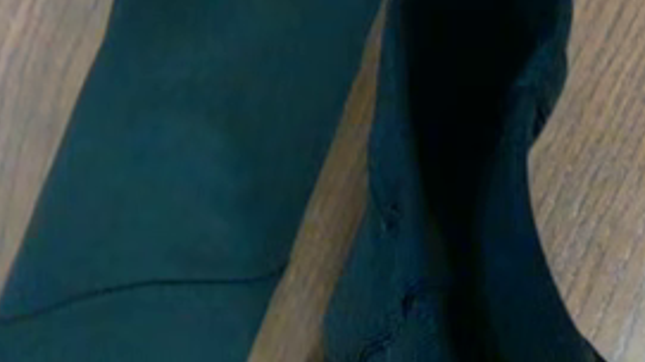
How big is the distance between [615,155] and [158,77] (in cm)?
16.2

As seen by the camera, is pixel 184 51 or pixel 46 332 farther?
pixel 46 332

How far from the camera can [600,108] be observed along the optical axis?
8.68 inches

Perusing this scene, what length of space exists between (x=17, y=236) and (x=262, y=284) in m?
0.108

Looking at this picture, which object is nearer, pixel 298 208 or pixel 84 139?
pixel 298 208

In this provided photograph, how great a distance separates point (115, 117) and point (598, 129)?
174 millimetres

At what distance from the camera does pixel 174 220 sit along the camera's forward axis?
0.291 metres

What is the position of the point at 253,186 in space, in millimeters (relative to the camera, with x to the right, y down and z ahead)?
(-23, 2, 276)

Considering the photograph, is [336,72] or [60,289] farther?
[60,289]

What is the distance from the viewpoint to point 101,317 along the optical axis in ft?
1.013

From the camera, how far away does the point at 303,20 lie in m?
0.261

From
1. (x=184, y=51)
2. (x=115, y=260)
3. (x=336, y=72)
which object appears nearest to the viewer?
(x=336, y=72)

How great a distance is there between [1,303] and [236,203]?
116 mm

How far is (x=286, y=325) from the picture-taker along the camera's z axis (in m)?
0.276

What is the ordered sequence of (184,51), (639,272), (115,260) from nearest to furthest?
(639,272) → (184,51) → (115,260)

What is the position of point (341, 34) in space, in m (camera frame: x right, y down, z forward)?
(0.007, -0.048, 0.256)

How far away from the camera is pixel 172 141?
288 mm

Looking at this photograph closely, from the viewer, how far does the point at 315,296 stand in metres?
0.269

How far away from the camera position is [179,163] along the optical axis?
288 millimetres

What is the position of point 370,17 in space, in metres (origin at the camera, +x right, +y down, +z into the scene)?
(0.016, -0.053, 0.251)

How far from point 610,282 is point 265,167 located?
12.2 centimetres

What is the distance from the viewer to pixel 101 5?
0.295 meters

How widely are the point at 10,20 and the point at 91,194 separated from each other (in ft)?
0.242
